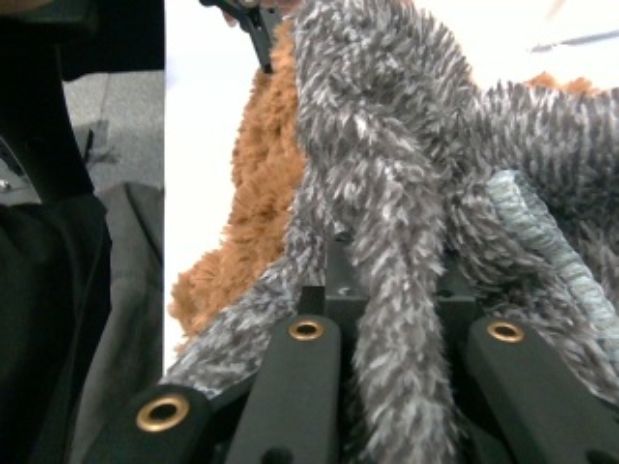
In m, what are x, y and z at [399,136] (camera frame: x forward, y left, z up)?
(0.093, -0.020, 0.021)

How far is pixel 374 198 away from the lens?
0.09m

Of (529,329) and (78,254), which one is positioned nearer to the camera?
(529,329)

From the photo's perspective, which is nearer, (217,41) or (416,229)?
(416,229)

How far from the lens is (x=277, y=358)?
0.07 metres

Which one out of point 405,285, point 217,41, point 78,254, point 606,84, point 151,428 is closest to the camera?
point 151,428

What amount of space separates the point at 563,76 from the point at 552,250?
0.28 m

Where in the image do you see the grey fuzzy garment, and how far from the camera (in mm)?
[546, 165], 138 mm

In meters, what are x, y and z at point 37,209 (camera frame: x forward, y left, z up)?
(0.423, 0.263, 0.022)

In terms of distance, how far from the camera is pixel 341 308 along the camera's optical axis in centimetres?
7.9

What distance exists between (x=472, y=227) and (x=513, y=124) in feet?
0.20

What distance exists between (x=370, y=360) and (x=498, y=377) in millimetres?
20

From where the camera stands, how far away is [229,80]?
1.188ft

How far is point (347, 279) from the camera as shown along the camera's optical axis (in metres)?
0.08

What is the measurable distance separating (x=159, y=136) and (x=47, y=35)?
42.12 inches

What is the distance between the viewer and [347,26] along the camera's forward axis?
11.0cm

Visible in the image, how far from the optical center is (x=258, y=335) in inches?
3.77

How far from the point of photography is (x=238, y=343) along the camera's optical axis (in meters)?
0.09
